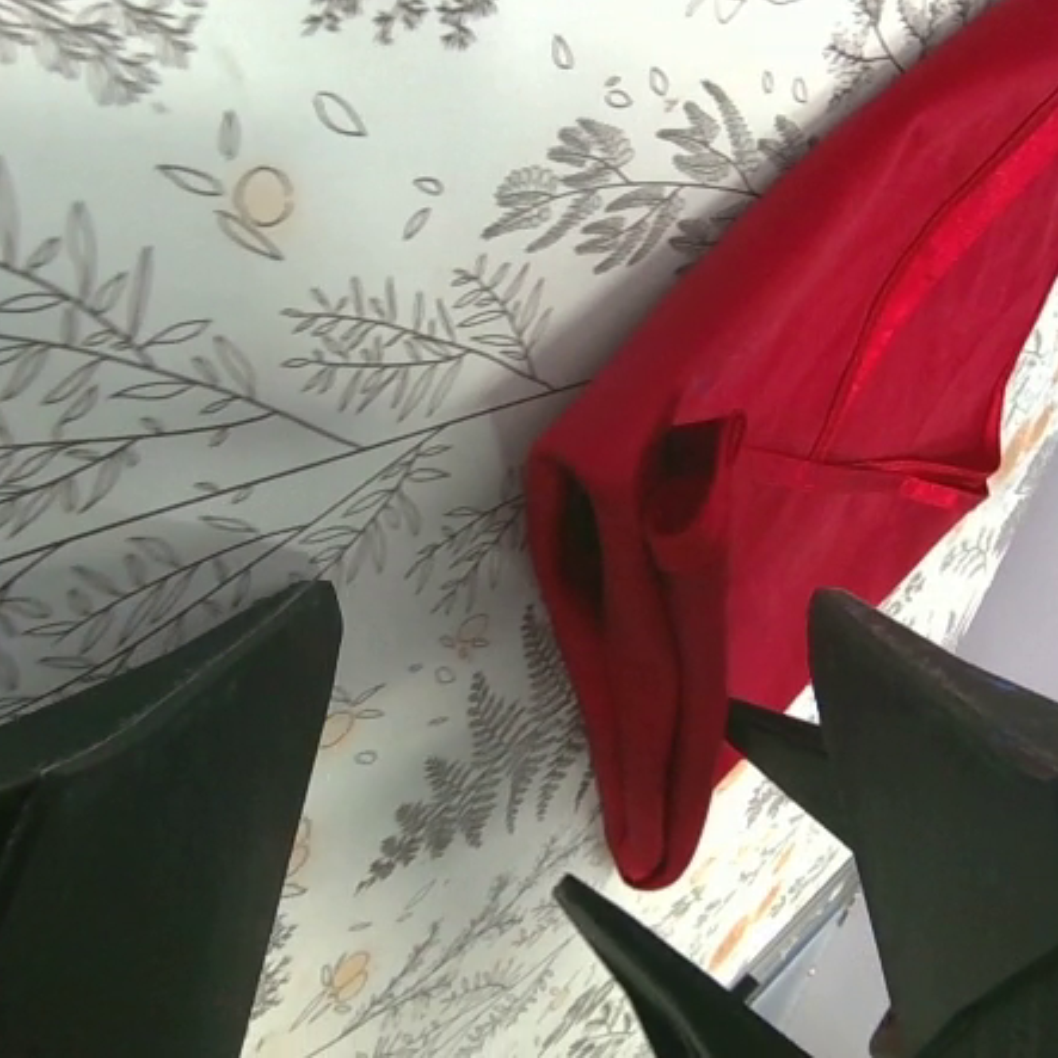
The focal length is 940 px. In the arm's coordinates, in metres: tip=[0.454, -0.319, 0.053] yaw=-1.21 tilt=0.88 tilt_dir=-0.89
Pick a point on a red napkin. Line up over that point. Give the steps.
Red napkin: pixel (789, 435)
Going straight down, the gripper lands at: (436, 526)
Offset right in the image ≈ 0.114 m
Offset up in the image ≈ -0.032 m, after correcting for the viewing angle (in raw pixels, the point is above the landing spot)
Image right, in the arm's axes = (cos(yaw), sin(yaw)) = (cos(-1.21), sin(-1.21)) = (0.353, -0.936)
Image up, in the arm's axes = (-sin(yaw), cos(yaw)) = (0.936, 0.353)
Move = offset right × image right + offset up × image up = 0.114 × (0.353, -0.936) + (-0.032) × (0.936, 0.353) = (0.010, -0.118) m
Goal = tip + move = (0.454, -0.319) + (0.010, -0.118) = (0.464, -0.437) m
Distance to move = √(0.010² + (-0.118)²) = 0.118 m
Lined up before the move (within 0.02 m)? 0.118 ≥ 0.02, so no
